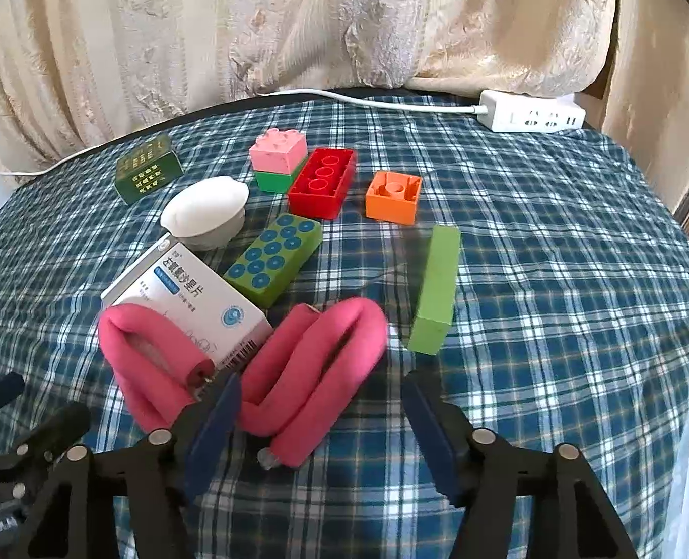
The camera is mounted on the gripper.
I want to know how far the white power strip at 532,111 is from the camera. About 28.1 cm.
At what distance from the camera does the bent pink foam roller at 302,373 appear? 12.5 cm, roughly.
please estimate depth for point 266,281 Approximately 15.8 cm.
Give the depth of the white round lid at 207,210 relative to the camera. Its depth is about 19.4 cm.
How far is the white medicine box at 187,293 from where the picture was taken? The camera is 15.3 cm from the white medicine box at 187,293.
Tell me how far into the scene point 386,380 sits, measured from the camera. Depth: 13.7 cm.
Point 193,540 is how far from the camera? Close to 8.9 cm.
